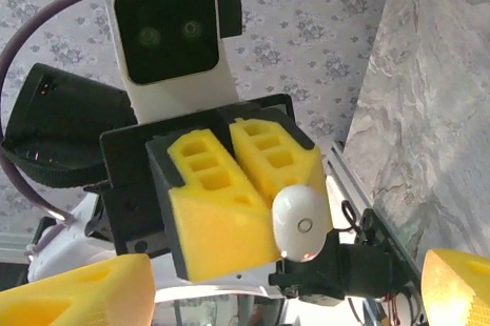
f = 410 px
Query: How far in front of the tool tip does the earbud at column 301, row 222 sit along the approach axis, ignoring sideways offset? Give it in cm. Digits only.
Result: 1.9
